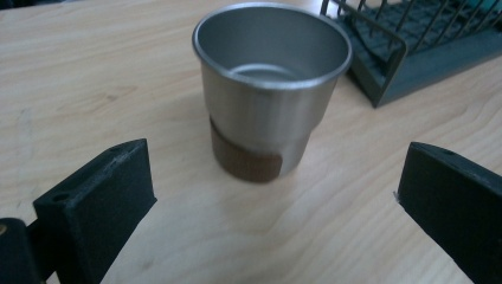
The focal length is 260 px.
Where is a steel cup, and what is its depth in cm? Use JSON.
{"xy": [272, 89], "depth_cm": 10.5}
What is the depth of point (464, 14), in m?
0.257
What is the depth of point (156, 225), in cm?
14.8
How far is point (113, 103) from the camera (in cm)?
20.9
